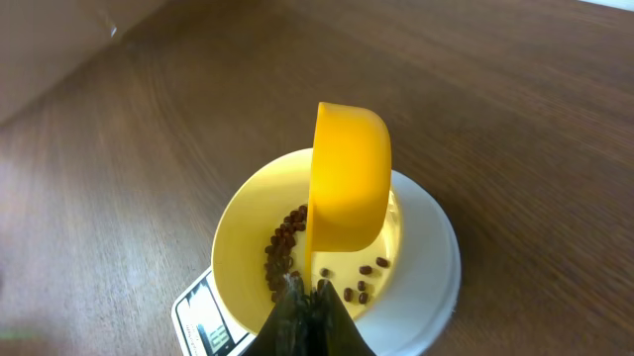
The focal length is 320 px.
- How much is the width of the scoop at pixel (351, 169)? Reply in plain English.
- 30 mm wide.
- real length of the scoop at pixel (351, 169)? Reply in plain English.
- Maybe 59 mm.
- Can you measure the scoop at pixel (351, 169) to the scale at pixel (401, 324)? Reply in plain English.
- Looks like 119 mm.
